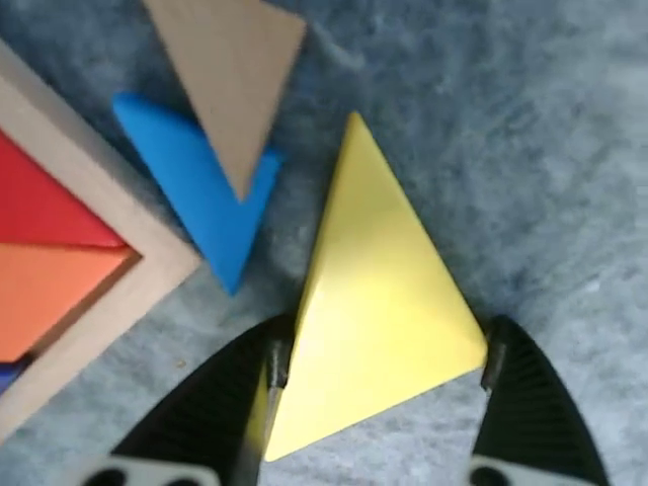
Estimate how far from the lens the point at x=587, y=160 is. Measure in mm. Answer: 88 mm
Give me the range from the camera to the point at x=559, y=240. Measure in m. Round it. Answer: 0.10 m
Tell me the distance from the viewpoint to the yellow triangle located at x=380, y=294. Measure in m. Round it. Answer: 0.10 m
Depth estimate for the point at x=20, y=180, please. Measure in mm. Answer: 89 mm
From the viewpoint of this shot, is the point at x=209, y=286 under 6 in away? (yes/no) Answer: Yes
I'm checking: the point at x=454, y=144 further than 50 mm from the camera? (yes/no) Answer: Yes
